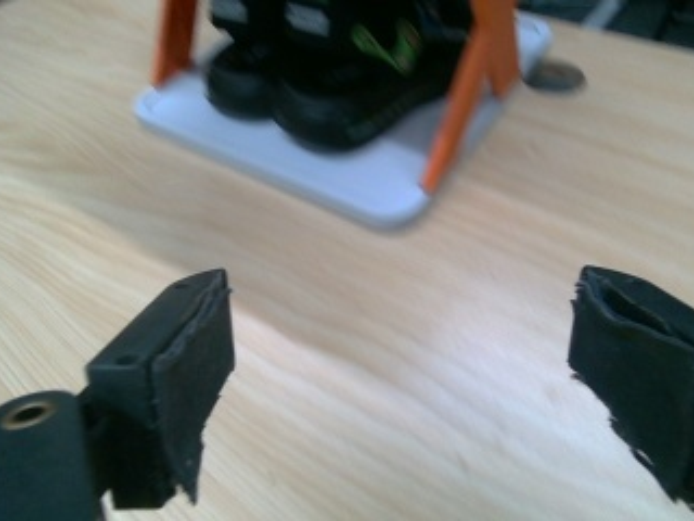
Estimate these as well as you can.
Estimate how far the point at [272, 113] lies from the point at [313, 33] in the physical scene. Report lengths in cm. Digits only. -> 6.2
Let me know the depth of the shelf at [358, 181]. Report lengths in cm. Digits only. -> 29.0
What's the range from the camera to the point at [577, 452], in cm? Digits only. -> 19.7
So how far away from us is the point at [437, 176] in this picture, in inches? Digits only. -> 10.7
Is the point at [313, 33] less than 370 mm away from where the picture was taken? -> yes
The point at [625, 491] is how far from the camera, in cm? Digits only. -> 18.7
